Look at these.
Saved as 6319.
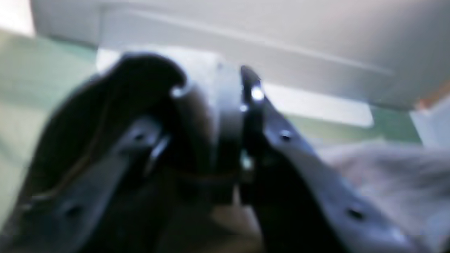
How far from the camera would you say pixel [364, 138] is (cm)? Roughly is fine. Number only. 66
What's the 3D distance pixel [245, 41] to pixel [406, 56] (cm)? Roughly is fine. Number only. 30
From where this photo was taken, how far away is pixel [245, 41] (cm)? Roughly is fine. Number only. 55
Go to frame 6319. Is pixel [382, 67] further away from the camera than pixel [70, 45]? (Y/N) Y
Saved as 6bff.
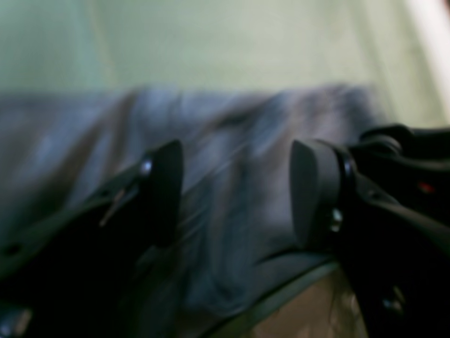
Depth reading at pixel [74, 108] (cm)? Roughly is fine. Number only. 17
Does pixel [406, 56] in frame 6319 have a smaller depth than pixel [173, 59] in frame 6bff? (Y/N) N
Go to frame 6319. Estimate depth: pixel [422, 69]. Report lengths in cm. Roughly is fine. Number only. 63
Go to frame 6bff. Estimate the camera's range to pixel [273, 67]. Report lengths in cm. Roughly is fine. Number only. 27
